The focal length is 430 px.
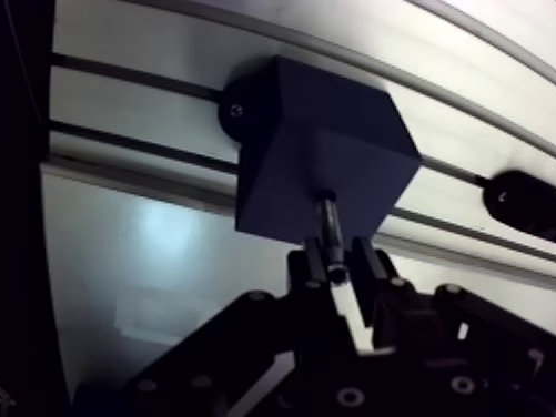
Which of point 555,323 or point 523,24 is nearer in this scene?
point 523,24

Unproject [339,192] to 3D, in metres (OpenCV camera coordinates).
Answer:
(0.030, -0.008, 0.211)

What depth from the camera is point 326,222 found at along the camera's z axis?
194 mm

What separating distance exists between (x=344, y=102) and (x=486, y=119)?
0.404ft

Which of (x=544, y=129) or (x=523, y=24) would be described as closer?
(x=523, y=24)

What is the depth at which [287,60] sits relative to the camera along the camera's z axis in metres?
0.233

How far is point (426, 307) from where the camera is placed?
0.388ft

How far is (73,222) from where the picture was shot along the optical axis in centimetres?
30.0

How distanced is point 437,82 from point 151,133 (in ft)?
0.607

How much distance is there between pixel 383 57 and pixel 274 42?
0.064 meters

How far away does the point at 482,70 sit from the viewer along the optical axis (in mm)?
237

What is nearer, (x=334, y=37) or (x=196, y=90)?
(x=334, y=37)

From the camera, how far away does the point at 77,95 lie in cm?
24.2

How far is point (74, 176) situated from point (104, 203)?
3.0 cm

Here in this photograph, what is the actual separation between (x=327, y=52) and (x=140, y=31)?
0.109 m

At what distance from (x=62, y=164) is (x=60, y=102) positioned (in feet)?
0.156

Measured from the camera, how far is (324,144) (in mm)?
193

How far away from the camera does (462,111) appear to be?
0.260 m

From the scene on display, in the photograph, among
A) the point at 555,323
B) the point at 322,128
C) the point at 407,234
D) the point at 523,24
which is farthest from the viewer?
the point at 555,323

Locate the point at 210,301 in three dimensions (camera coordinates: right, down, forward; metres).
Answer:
(-0.060, 0.083, 0.372)

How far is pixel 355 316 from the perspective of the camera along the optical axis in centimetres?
39.5

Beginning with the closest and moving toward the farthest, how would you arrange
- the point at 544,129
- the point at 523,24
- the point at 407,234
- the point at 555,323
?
the point at 523,24 < the point at 544,129 < the point at 407,234 < the point at 555,323

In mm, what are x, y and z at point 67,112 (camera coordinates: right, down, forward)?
(-137, -63, 249)
